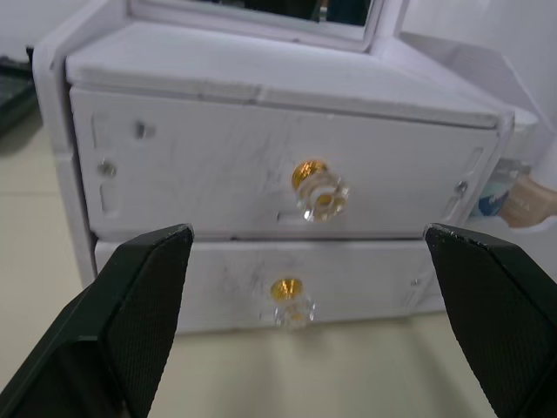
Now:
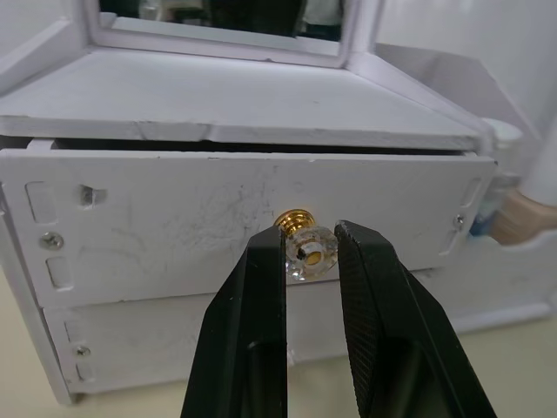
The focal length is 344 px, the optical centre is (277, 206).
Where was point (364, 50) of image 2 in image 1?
[389, 35]
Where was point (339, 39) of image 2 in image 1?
[365, 25]
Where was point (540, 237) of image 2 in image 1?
[547, 221]
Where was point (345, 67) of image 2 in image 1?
[369, 51]
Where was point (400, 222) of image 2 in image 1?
[420, 192]
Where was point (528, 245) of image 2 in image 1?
[536, 228]
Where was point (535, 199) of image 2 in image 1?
[545, 186]
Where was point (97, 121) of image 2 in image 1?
[161, 75]
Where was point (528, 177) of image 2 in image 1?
[540, 164]
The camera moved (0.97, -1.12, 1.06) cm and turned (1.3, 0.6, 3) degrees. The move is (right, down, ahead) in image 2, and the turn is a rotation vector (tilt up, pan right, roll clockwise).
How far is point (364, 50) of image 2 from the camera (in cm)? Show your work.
Same point in image 1: (389, 35)
Lens distortion: small
Corrected for the turn = (389, 35) rotated by (-1.3, -0.6, -3) degrees = (375, 40)
Shift in x = 375 - 364 = 11 px
Pixels from centre = 375 - 277 = 98 px
Depth = (focal length * move right - pixels from centre * move ahead) / shift = (344 * 0.97 - 98 * 1.06) / 11 = (333.68 - 103.88) / 11 = 229.8 / 11 = 20.9 cm
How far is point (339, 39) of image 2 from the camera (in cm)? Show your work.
Same point in image 1: (365, 25)
Lens distortion: small
Corrected for the turn = (365, 25) rotated by (-1.3, -0.6, -3) degrees = (351, 31)
Shift in x = 351 - 339 = 12 px
Pixels from centre = 351 - 277 = 74 px
Depth = (focal length * move right - pixels from centre * move ahead) / shift = (344 * 0.97 - 74 * 1.06) / 12 = (333.68 - 78.44) / 12 = 255.24 / 12 = 21.3 cm
